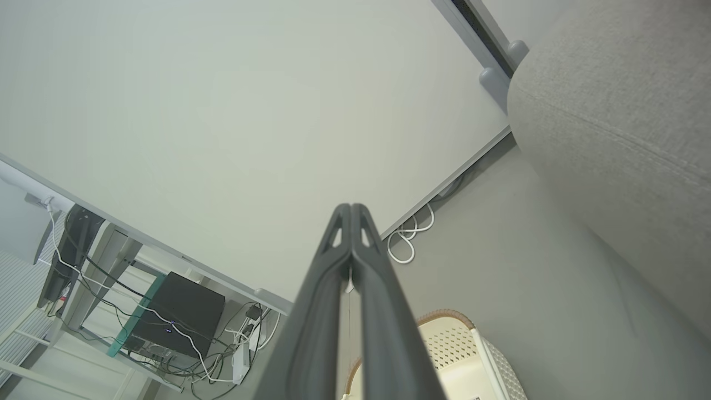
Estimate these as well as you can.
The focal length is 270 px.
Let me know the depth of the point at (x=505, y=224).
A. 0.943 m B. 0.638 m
B.
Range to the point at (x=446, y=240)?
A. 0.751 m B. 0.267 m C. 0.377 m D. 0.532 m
A.
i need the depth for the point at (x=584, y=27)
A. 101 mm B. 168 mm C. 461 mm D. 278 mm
D.
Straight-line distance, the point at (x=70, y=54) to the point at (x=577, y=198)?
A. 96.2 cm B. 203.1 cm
A.
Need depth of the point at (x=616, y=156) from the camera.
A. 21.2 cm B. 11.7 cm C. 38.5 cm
A.
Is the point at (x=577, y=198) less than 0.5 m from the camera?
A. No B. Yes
B.
